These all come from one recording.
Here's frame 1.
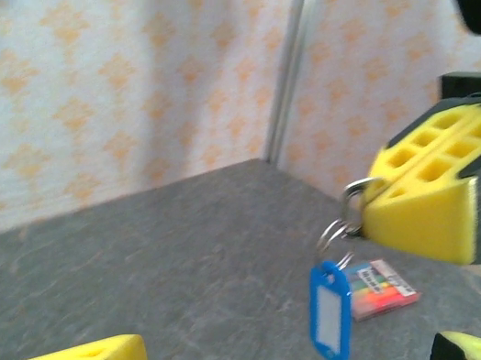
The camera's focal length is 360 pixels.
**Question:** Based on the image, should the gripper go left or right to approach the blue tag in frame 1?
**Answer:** Right

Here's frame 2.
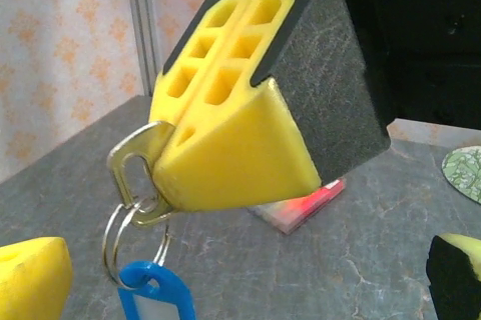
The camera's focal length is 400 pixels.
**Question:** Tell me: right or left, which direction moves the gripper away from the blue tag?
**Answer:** Right

